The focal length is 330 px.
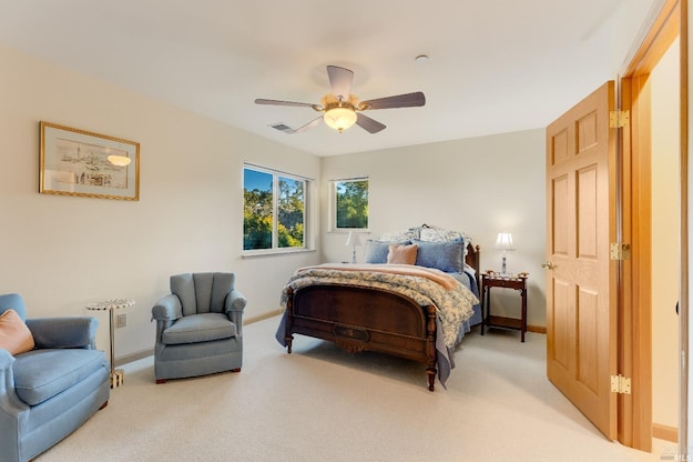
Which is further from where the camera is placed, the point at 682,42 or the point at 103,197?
the point at 103,197

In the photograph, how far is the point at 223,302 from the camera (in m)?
3.25

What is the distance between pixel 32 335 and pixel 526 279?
4580mm

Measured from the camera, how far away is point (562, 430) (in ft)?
6.78

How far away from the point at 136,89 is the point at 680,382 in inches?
162

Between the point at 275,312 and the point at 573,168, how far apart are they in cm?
409

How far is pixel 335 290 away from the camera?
3.19 metres

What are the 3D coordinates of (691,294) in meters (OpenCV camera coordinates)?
(1.06, 0.20, 1.01)

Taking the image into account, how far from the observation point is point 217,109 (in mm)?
3600

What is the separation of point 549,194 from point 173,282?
3492 millimetres

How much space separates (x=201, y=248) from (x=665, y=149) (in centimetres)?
419

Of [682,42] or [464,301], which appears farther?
[464,301]

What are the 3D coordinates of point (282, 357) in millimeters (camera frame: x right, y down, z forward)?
(-649, 1271, 3284)

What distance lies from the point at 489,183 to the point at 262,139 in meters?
3.25

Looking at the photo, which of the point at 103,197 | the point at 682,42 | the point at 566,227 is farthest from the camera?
the point at 103,197

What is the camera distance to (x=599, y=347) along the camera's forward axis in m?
2.05

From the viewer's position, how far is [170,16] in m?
2.00

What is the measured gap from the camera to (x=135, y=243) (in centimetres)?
321

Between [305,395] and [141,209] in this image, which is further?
[141,209]

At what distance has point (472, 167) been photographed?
461 cm

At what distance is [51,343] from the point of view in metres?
2.22

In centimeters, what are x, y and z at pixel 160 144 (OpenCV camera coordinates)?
(-196, -90, 341)

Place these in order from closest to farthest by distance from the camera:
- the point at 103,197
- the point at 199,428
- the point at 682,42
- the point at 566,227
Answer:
the point at 682,42 → the point at 199,428 → the point at 566,227 → the point at 103,197
